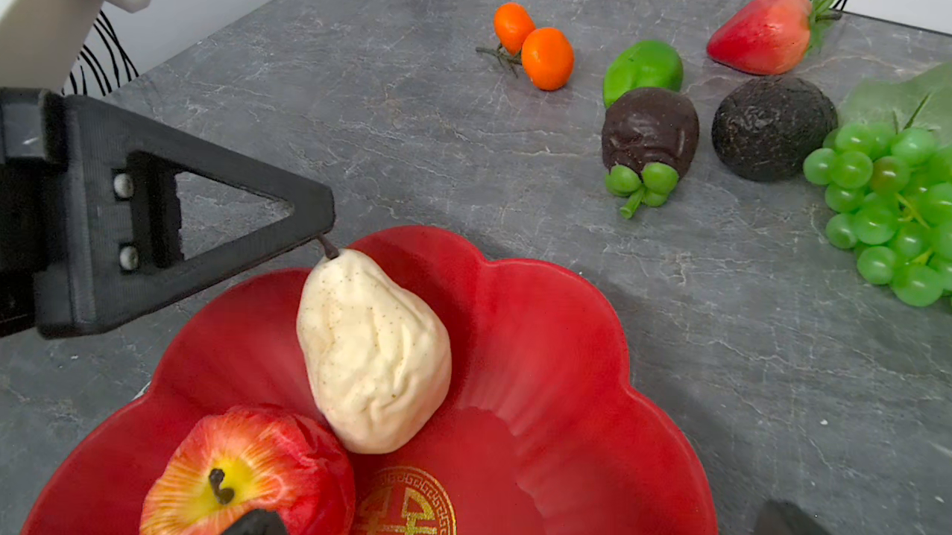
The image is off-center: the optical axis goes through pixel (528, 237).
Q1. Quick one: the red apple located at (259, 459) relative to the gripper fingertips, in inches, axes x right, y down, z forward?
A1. (-3.6, 0.9, 3.4)

